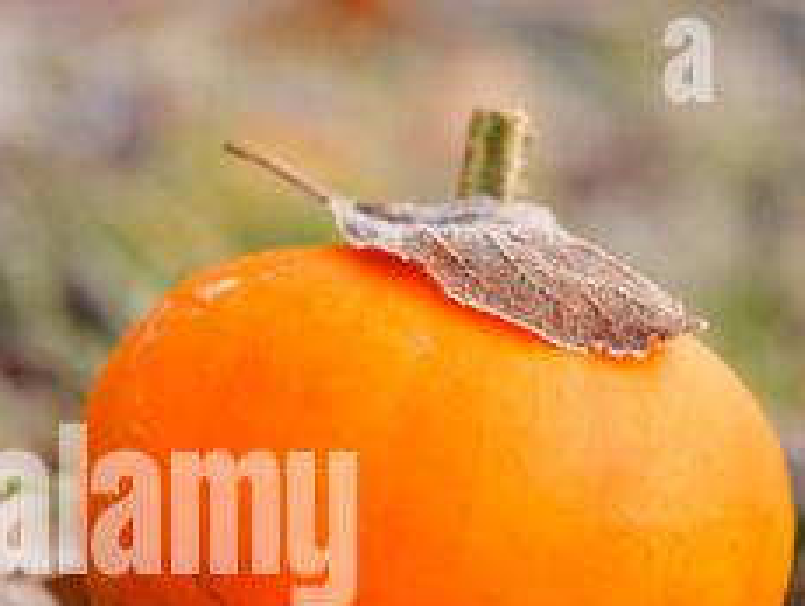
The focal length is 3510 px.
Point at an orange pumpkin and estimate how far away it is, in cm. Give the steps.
Location: (453, 499)
Endpoints: (89, 415), (789, 569)
Span in the image = √((789 − 89)² + (569 − 415)²) = 717 px
True span ≈ 12.4 cm
Depth = focal length × true span / span in the image = 3510 × 12.4 / 717 = 60.7 cm
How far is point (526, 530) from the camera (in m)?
0.601
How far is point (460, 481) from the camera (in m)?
0.600
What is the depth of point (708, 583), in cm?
61.4
